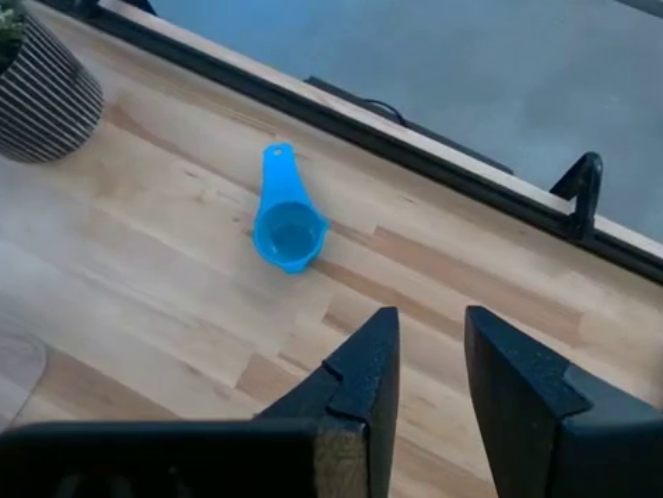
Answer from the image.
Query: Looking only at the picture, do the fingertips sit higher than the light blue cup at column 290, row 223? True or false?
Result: False.
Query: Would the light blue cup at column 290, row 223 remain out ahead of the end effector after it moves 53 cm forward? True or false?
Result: False.
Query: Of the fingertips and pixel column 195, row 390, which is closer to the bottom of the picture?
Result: Pixel column 195, row 390 is nearer the bottom of the picture than the fingertips.
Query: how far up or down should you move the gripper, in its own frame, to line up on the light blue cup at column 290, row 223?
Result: Move the gripper 7.8 cm down.
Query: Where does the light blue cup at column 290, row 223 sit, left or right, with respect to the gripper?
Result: My answer: left.
